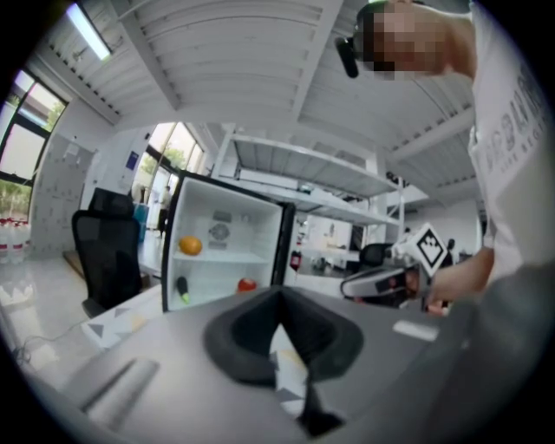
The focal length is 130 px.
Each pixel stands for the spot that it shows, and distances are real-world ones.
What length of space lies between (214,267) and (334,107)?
2.266 metres

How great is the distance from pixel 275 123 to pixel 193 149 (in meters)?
5.229

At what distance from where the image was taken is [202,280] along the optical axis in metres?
0.534

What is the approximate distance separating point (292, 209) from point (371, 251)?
702 mm

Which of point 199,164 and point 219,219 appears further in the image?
point 199,164

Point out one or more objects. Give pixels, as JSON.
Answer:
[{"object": "fridge", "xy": [225, 251]}]

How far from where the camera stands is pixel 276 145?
3.305ft

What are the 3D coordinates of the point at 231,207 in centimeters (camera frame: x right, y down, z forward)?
(-23.3, -7.1, 62.6)

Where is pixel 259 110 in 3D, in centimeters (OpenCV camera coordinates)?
(-27.8, -161.6, 154.6)

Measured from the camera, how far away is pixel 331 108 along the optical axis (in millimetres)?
1424

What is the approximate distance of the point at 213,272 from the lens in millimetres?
572

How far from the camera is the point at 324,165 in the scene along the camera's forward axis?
47.23 inches

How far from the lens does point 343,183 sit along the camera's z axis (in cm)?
152.0

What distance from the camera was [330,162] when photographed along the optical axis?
1.106 metres

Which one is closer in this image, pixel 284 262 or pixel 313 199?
pixel 284 262

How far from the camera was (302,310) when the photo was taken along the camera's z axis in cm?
7.4

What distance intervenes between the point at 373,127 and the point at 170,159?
19.092ft

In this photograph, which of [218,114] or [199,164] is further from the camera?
[199,164]
